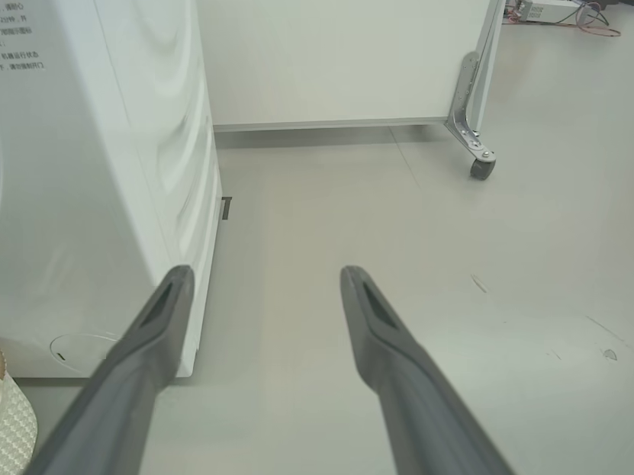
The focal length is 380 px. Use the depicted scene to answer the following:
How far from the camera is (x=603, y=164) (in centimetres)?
101.3

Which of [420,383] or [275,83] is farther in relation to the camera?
[275,83]

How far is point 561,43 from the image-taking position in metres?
1.903

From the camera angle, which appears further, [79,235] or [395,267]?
[395,267]

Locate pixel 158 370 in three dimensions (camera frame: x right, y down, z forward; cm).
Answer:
(-3.4, 2.8, 7.3)

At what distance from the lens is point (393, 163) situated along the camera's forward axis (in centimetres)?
101.0

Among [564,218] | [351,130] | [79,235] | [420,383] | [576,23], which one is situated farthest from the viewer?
[576,23]

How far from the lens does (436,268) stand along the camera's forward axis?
704 millimetres

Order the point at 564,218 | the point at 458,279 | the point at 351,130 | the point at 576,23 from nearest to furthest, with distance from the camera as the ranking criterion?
the point at 458,279 < the point at 564,218 < the point at 351,130 < the point at 576,23

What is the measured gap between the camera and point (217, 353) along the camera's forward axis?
21.20 inches

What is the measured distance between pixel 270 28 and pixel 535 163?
70.6 cm

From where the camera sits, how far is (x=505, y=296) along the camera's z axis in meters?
0.657

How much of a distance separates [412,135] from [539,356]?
28.90 inches

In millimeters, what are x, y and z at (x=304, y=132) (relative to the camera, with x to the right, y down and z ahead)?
(-43, -316, 1166)

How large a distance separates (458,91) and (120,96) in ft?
2.930

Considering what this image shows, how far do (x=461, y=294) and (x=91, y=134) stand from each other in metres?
0.593

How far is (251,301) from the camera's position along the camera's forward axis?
62.3 cm

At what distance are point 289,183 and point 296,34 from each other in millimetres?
321

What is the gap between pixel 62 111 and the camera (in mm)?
231

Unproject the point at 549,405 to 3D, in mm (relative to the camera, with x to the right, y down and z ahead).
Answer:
(299, 219, 509)

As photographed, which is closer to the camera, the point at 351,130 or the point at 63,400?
the point at 63,400

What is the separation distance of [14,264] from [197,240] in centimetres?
26.4

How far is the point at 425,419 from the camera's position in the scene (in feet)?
0.232
